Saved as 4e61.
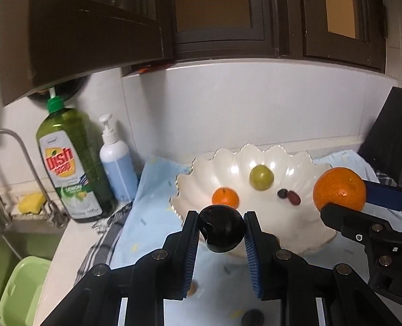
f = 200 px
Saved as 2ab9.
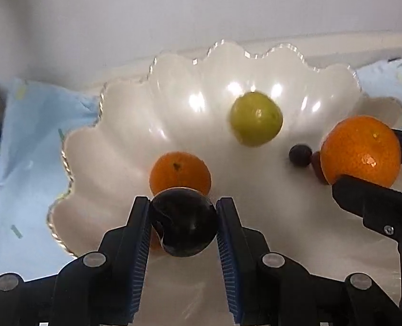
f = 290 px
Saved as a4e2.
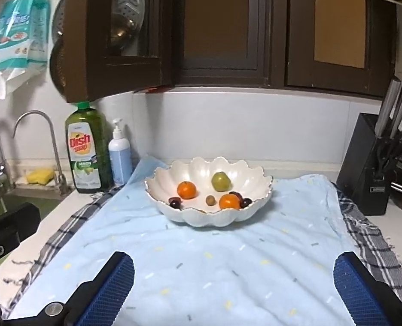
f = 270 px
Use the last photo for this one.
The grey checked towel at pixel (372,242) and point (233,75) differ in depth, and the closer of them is the grey checked towel at pixel (372,242).
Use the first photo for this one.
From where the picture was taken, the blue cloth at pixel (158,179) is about 42.2 cm away.
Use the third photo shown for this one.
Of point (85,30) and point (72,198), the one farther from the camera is point (72,198).
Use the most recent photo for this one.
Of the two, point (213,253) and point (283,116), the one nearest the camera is point (213,253).
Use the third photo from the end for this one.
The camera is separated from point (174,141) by 42.4 cm.
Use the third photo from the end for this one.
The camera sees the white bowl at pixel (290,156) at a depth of 39.2 cm.
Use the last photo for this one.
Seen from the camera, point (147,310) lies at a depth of 32.7 cm.
